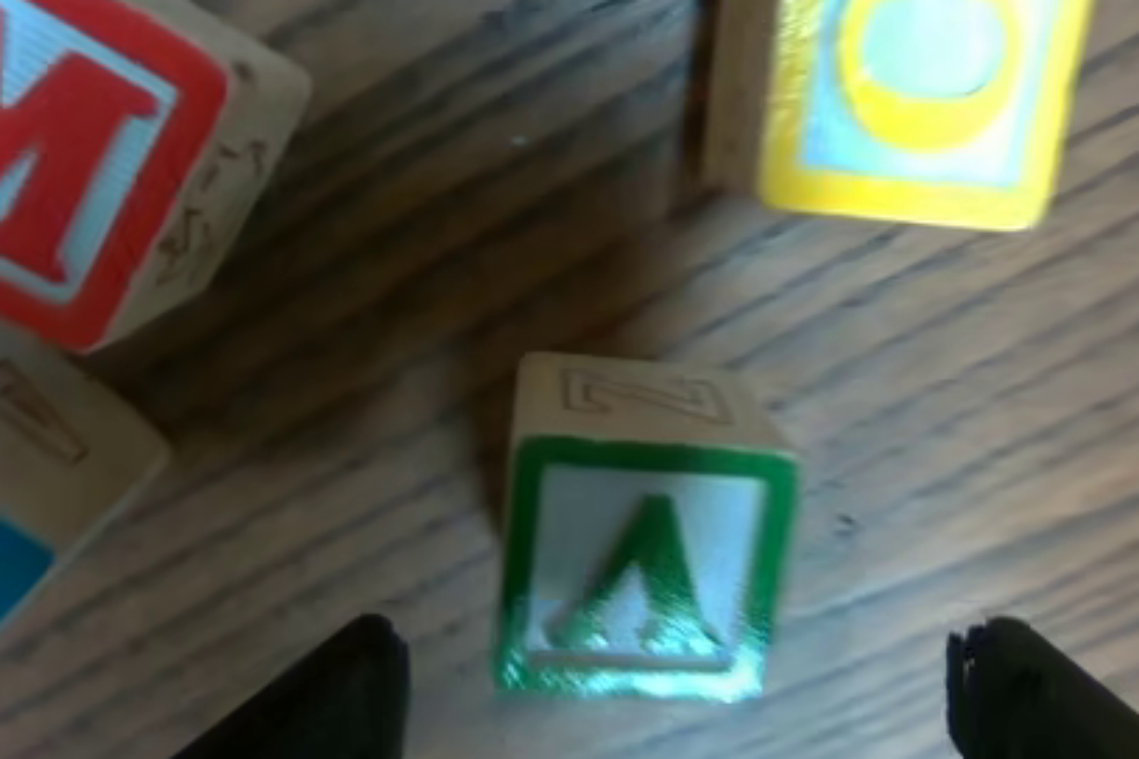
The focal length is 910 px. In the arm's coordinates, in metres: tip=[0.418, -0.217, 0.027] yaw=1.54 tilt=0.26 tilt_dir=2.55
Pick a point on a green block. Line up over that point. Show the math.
Green block: at (640, 565)
Spot straight below the gripper: (665, 655)
Gap right in the image: about -0.002 m
Gap up in the image: about 0.011 m
Image right, in the arm's axes = (cos(yaw), sin(yaw)) = (cos(1.54), sin(1.54)) = (0.031, 1.000)
Image up, in the arm's axes = (-sin(yaw), cos(yaw)) = (-1.000, 0.031)
Move = gap right * image right + gap up * image up = -0.002 * (0.031, 1.000) + 0.011 * (-1.000, 0.031) = (-0.011, -0.002) m
Target = tip + move = (0.418, -0.217) + (-0.011, -0.002) = (0.407, -0.219) m
Distance to move = sqrt((-0.011)^2 + (-0.002)^2) = 0.011 m
Already lined up (within 0.02 m)? 0.011 < 0.02, so yes
